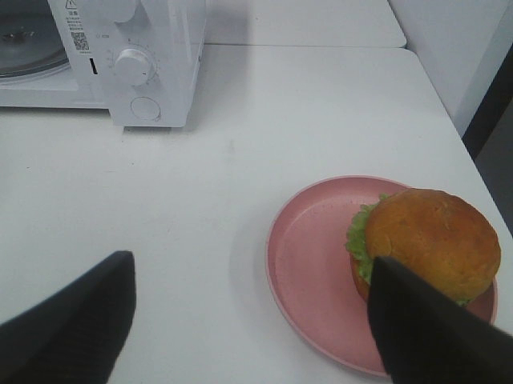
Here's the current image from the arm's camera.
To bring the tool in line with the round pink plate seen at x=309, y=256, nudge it right.
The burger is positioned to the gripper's right.
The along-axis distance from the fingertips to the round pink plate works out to ten inches.
